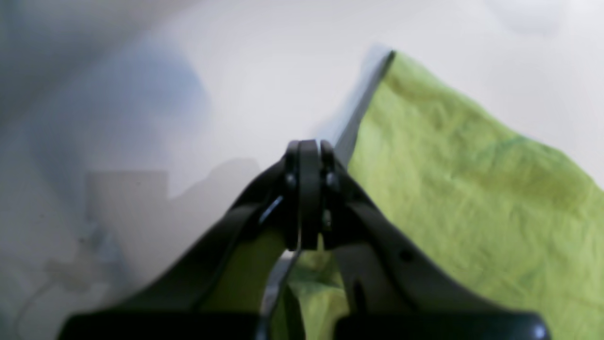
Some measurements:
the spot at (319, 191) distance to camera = 9 cm
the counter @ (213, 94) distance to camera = 18 cm
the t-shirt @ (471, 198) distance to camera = 19 cm
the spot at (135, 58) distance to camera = 18 cm
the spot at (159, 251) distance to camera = 18 cm
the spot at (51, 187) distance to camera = 17 cm
